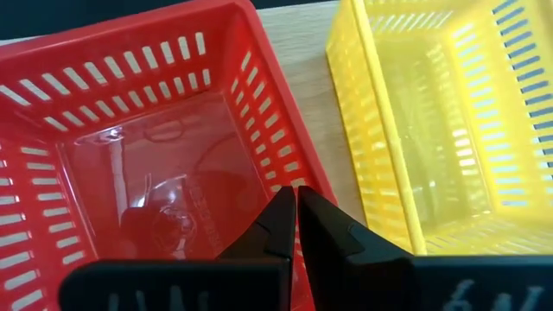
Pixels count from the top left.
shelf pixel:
not in this picture
